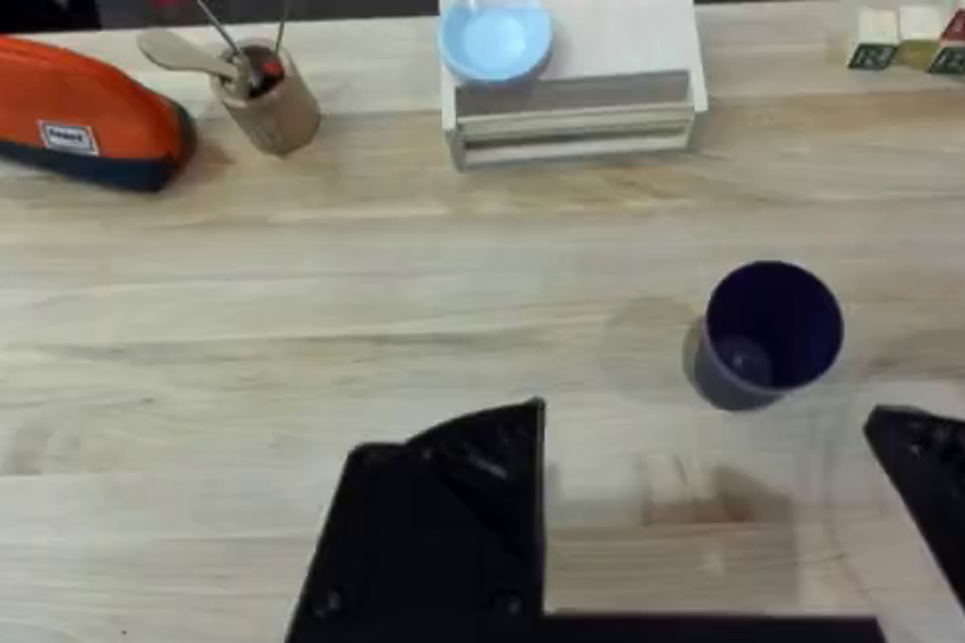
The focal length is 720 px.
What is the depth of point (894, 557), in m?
0.46
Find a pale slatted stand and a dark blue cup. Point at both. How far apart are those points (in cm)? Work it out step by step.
Pale slatted stand: at (616, 99), depth ≈ 51.9 cm
Dark blue cup: at (770, 344), depth ≈ 48.4 cm
Offset across the image ≈ 20.4 cm
Depth offset = 51.9 - 48.4 = 3.5 cm
Straight-line distance = sqrt(offset across the image^2 + depth offset^2) = sqrt(20.4^2 + 3.5^2) = 20.7 cm
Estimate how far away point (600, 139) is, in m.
0.54
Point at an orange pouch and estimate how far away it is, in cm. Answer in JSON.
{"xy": [32, 105], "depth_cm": 49.6}
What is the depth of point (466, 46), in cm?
49.9
